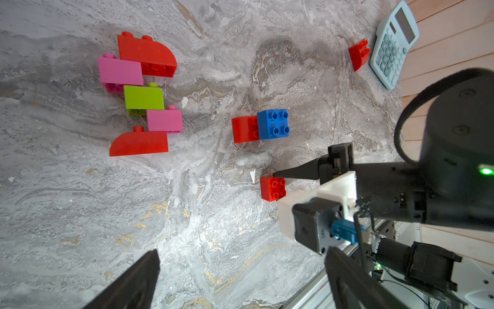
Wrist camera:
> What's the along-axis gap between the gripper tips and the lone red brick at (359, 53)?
342 millimeters ahead.
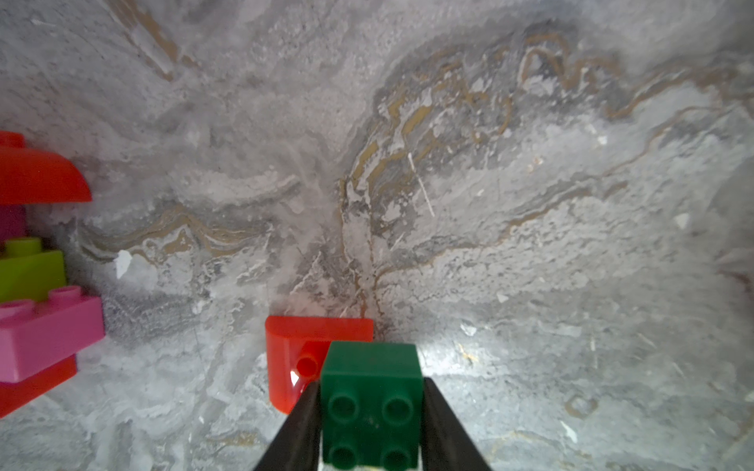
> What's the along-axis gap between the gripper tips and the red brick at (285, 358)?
12 millimeters ahead.
